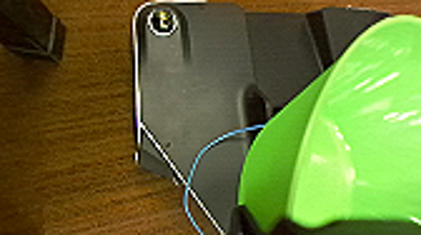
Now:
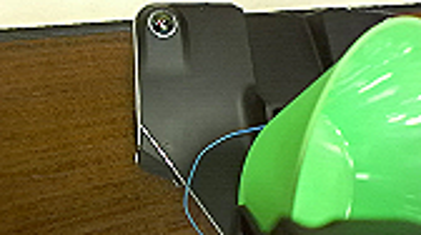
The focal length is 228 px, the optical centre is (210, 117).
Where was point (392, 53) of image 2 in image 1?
moved
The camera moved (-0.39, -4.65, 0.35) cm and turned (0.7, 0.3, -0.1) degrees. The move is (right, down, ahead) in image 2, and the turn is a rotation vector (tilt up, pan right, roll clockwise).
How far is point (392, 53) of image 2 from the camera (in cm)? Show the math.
Same point in image 1: it moved, so can't triangulate
Estimated depth ≈ 15.6 cm
